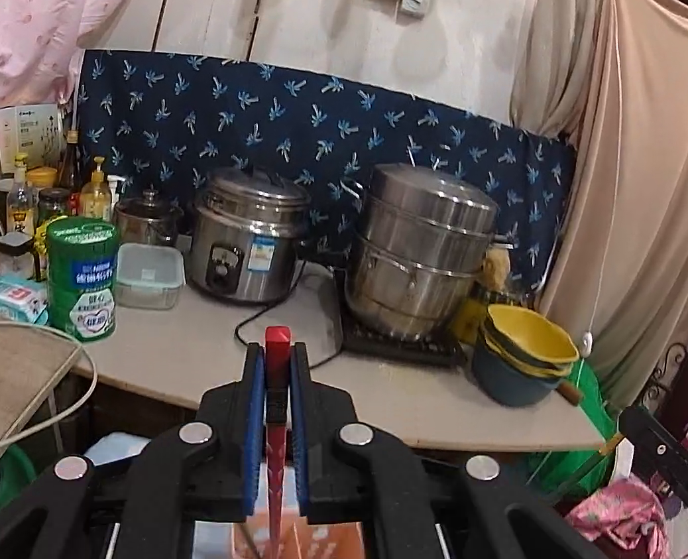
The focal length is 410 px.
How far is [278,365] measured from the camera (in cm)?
11.5

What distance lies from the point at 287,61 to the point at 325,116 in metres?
0.221

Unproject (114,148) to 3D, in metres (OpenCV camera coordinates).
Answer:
(-0.641, -0.370, 0.978)

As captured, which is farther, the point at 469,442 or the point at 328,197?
the point at 328,197

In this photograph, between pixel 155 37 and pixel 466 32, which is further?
pixel 466 32

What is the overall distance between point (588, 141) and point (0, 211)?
1.500m

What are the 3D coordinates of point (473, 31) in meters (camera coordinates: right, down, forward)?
(0.424, -0.726, 1.024)

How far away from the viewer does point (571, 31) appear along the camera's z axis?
0.891 metres

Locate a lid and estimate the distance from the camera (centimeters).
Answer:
(150, 275), 73.1 centimeters

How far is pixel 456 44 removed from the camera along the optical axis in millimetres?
1037

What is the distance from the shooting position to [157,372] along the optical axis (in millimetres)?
588

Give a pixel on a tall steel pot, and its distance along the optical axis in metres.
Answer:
(422, 262), 0.754 metres

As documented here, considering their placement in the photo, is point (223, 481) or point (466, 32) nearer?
point (223, 481)

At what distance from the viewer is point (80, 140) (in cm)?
93.1

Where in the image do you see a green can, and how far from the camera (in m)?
(82, 272), 0.525 m

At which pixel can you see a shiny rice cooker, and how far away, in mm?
[246, 242], 788 mm

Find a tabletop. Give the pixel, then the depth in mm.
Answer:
(210,348), 694 mm

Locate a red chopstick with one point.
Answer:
[276,454]

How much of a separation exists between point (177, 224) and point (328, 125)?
46.5 centimetres

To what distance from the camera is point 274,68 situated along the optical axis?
91.3 cm

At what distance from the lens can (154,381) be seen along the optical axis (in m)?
0.569

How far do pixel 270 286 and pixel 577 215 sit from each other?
855 mm

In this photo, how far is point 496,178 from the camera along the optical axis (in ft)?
3.566
